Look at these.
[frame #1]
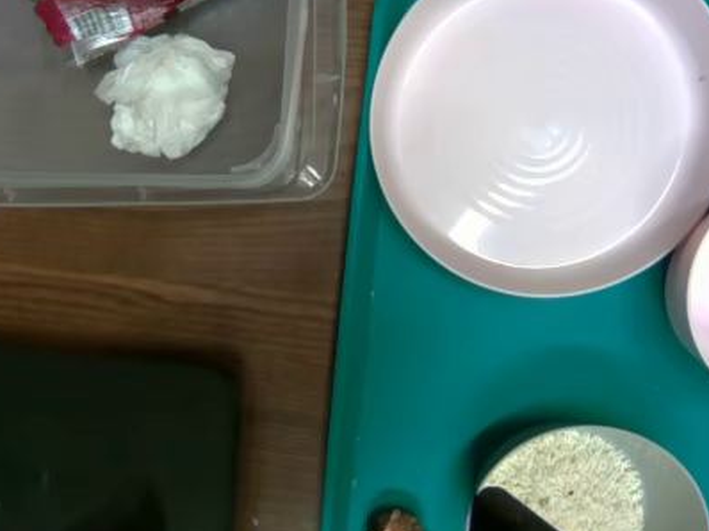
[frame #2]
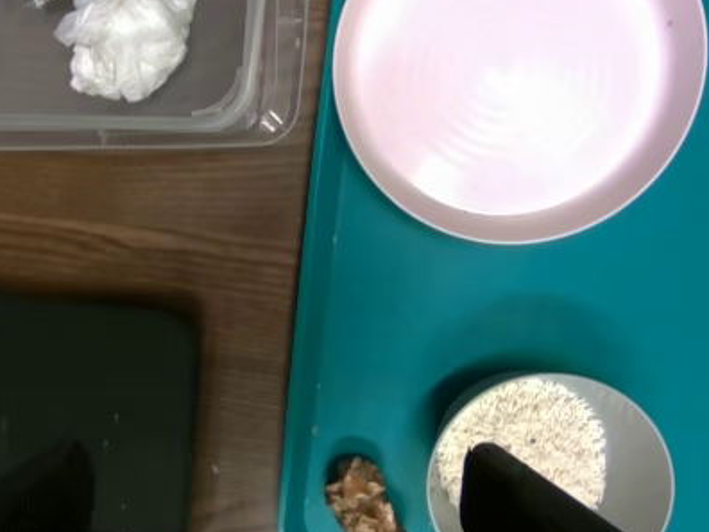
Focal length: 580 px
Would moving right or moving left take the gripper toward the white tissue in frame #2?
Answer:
left
